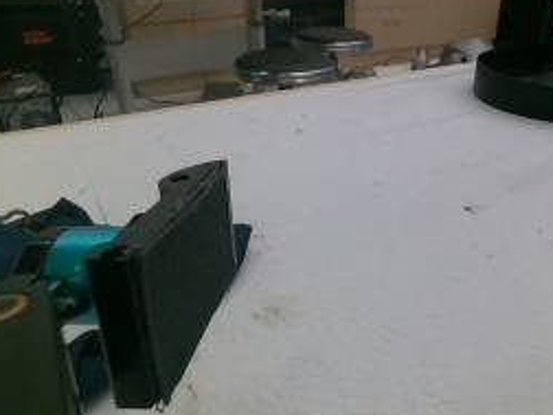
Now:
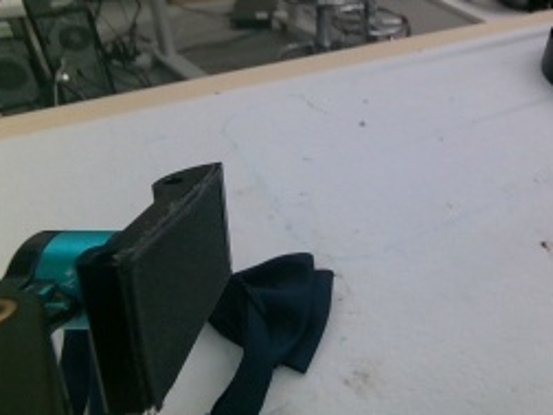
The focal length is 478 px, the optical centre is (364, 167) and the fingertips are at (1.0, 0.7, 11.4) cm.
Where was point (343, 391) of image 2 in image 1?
[252, 324]
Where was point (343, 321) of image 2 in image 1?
[259, 270]
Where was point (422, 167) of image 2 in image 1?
[353, 159]
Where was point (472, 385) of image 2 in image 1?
[388, 313]
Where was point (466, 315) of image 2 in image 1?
[386, 261]
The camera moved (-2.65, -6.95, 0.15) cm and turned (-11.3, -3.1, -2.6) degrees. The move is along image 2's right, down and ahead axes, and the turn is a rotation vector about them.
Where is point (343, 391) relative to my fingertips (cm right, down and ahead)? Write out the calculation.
Same point in image 1: (252, 324)
Lens distortion: small
With the camera's turn undone = (252, 324) rotated by (11.3, 3.1, 2.6) degrees = (279, 219)
Parallax in y = 219 - 391 = -172 px
Pixels from centre = 219 - 167 = 52 px
Depth = (focal length * move down - pixels from centre * move ahead) / parallax = (478 * (-6.95) - 52 * 0.15) / (-172) = (-3322.1 - 7.8) / (-172) = -3329.9 / (-172) = 19.4 cm
Right of the camera = (x - centre x) * depth / focal length = (343 - 364) * 19.4 / 478 = -0.9 cm
Down from the camera = (y - centre y) * depth / focal length = (391 - 167) * 19.4 / 478 = 9.1 cm
Offset = (right, down, depth) - fingertips = (-0.9, 9.1, 19.4) - (1.0, 0.7, 11.4) = (-1.9, 8.4, 8.0) cm
Between the fingers? no
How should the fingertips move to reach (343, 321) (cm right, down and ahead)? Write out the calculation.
Same point in image 1: (259, 270)
Lens distortion: small
With the camera's turn undone = (259, 270) rotated by (11.3, 3.1, 2.6) degrees = (286, 170)
Parallax in y = 170 - 321 = -151 px
Pixels from centre = 170 - 167 = 3 px
Depth = (focal length * move down - pixels from centre * move ahead) / parallax = (478 * (-6.95) - 3 * 0.15) / (-151) = (-3322.1 - 0.45) / (-151) = -3322.55 / (-151) = 22.0 cm
Right of the camera = (x - centre x) * depth / focal length = (343 - 364) * 22.0 / 478 = -1.0 cm
Down from the camera = (y - centre y) * depth / focal length = (321 - 167) * 22.0 / 478 = 7.1 cm
Offset = (right, down, depth) - fingertips = (-1.0, 7.1, 22.0) - (1.0, 0.7, 11.4) = (-2.0, 6.4, 10.6) cm
Between the fingers? no
